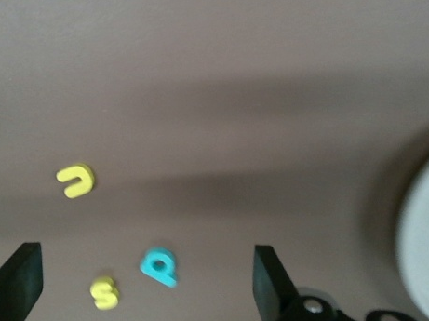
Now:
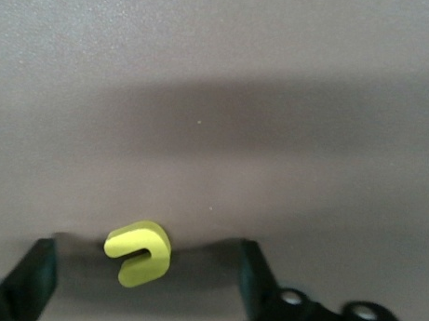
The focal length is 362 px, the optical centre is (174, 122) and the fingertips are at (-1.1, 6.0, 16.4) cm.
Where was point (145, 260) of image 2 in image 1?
[79, 183]
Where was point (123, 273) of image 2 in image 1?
[68, 190]
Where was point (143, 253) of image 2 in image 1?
[78, 179]
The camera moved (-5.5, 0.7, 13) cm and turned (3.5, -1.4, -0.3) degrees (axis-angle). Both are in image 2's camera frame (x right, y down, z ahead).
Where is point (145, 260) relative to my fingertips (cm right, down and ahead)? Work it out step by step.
In image 1: (79, 183)
Lens distortion: small
With the camera's turn undone = (79, 183) rotated by (-3.5, 1.4, 0.3) degrees = (87, 205)
Disparity in x = 87 - 145 = -58 px
Pixels from centre = 87 - 174 = -87 px
Depth = (focal length · move right - pixels from centre · move ahead) / disparity = (362 · (-5.5) - (-87) · 13) / (-58) = (-1991 - (-1131)) / (-58) = -860 / (-58) = 14.8 cm
Right of the camera = (x - centre x) · depth / focal length = (145 - 174) · 14.8 / 362 = -1.2 cm
Down from the camera = (y - centre y) · depth / focal length = (260 - 122) · 14.8 / 362 = 5.6 cm
From the fingertips = (right, down, depth) - fingertips = (-1.2, 5.6, 14.8) - (-1.1, 6.0, 16.4) = (-0.1, -0.4, -1.6) cm
Would closing now pinch that exact spot? yes
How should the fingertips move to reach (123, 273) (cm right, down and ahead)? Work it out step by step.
In image 1: (68, 190)
Lens distortion: small
With the camera's turn undone = (68, 190) rotated by (-3.5, 1.4, 0.3) degrees = (76, 212)
Disparity in y = 212 - 273 = -61 px
Pixels from centre = 212 - 122 = 90 px
Depth = (focal length · move down - pixels from centre · move ahead) / disparity = (362 · 0.7 - 90 · 13) / (-61) = (253.4 - 1170) / (-61) = -916.6 / (-61) = 15.0 cm
Right of the camera = (x - centre x) · depth / focal length = (123 - 174) · 15.0 / 362 = -2.1 cm
Down from the camera = (y - centre y) · depth / focal length = (273 - 122) · 15.0 / 362 = 6.3 cm
From the fingertips = (right, down, depth) - fingertips = (-2.1, 6.3, 15.0) - (-1.1, 6.0, 16.4) = (-1.0, 0.3, -1.4) cm
Would closing now pinch that exact spot? yes
